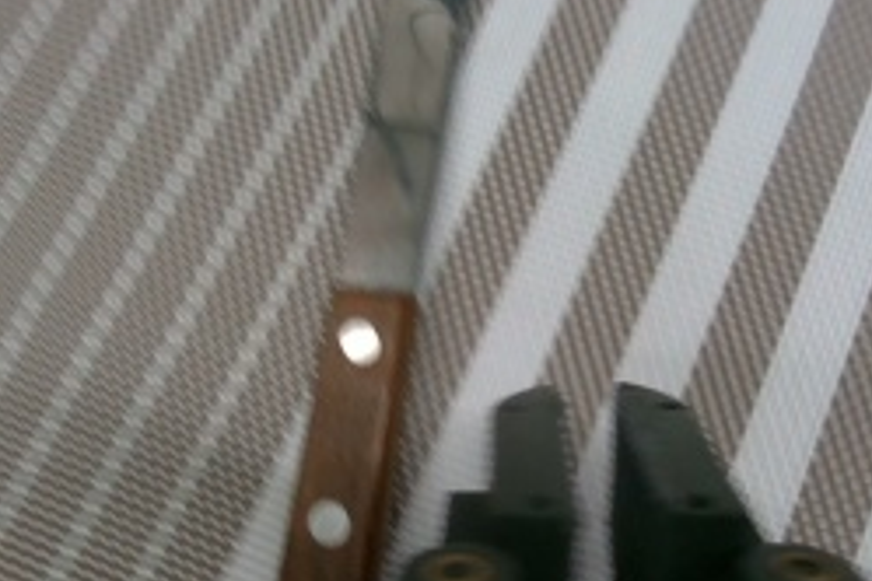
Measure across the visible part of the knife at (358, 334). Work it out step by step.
True span: about 1.3 cm
Endpoints: (327, 329), (410, 343)
Span in the image = sqrt((410 - 327)^2 + (343 - 329)^2) = 84 px
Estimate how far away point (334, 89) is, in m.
0.133
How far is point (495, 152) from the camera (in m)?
0.130
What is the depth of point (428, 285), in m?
0.126
